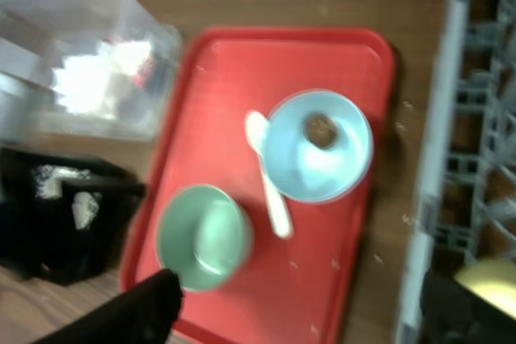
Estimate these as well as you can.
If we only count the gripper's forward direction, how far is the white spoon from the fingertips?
Approximately 31.1 centimeters.
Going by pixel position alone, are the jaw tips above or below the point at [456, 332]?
Above.
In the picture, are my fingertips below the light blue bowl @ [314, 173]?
Yes.
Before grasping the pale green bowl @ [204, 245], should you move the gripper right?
No.
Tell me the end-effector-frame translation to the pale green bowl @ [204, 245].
Left: 12.5 centimeters; down: 18.0 centimeters; forward: 24.9 centimeters.
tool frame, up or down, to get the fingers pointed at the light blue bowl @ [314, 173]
Down.
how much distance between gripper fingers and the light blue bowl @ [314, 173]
Approximately 27.1 centimeters.
